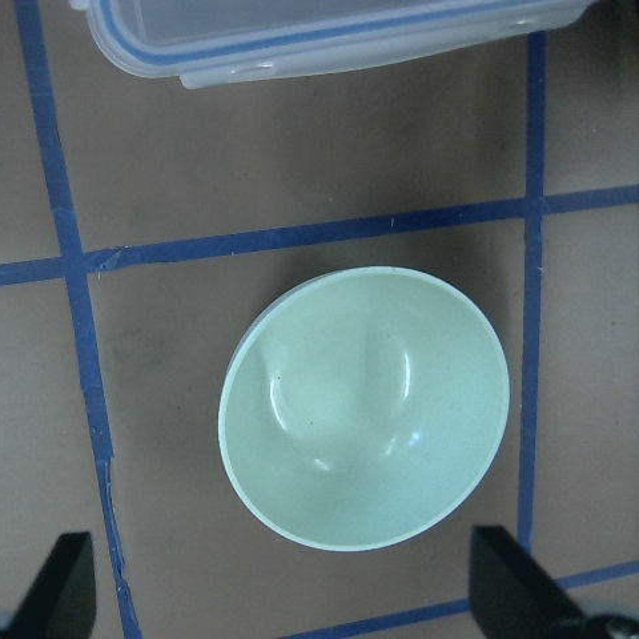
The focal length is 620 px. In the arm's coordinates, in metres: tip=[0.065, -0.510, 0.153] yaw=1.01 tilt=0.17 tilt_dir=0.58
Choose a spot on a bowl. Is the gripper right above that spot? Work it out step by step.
Bowl: pixel (366, 396)
Spot straight below the gripper: (220, 407)
Gap right in the picture: about 0.085 m
Gap up in the picture: about -0.015 m
Picture right, in the arm's axes = (cos(yaw), sin(yaw)) = (cos(1.01), sin(1.01)) = (0.532, 0.847)
Picture up, in the arm's axes = (-sin(yaw), cos(yaw)) = (-0.847, 0.532)
Move = gap right * picture right + gap up * picture up = 0.085 * (0.532, 0.847) + (-0.015) * (-0.847, 0.532) = (0.058, 0.064) m
New position = tip + move = (0.065, -0.510) + (0.058, 0.064) = (0.123, -0.446) m
Distance to move = sqrt(0.058^2 + 0.064^2) = 0.086 m
Lined up (within 0.02 m)? 0.086 >= 0.02, so no
